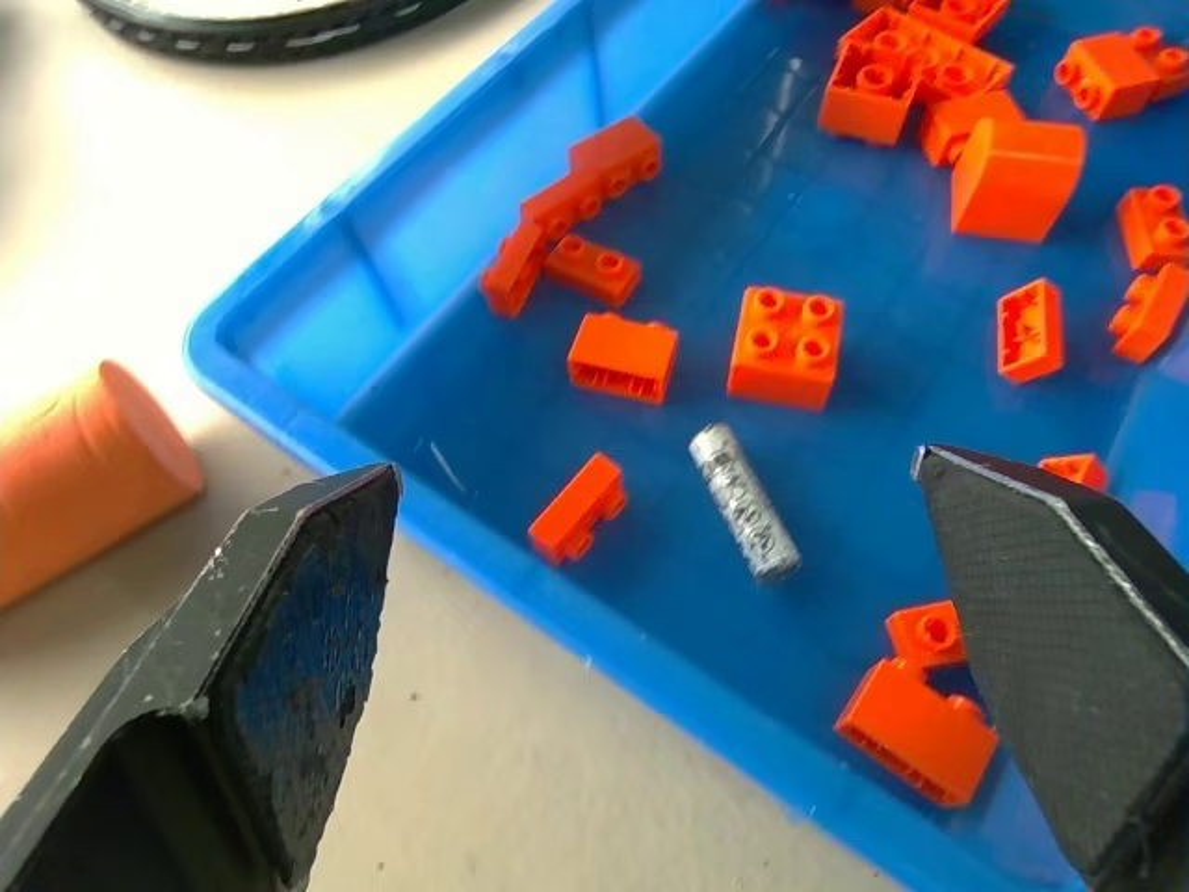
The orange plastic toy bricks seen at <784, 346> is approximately three centimetres in width.
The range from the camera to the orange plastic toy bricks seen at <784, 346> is twenty-two centimetres.
